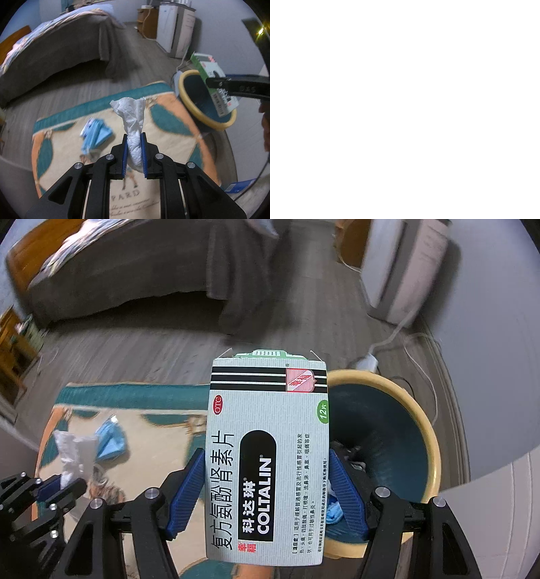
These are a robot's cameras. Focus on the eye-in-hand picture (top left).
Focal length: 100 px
depth to the spot at column 141, row 75 (metres): 0.71
the patterned rug at pixel column 71, row 151 → the spot at column 151, row 133 length (metres): 0.21
distance the bin at pixel column 188, row 100 to the white cabinet at pixel column 173, row 27 (metres): 0.81
est. distance the spot at column 61, row 139 to the spot at column 107, row 43 (metres): 0.56
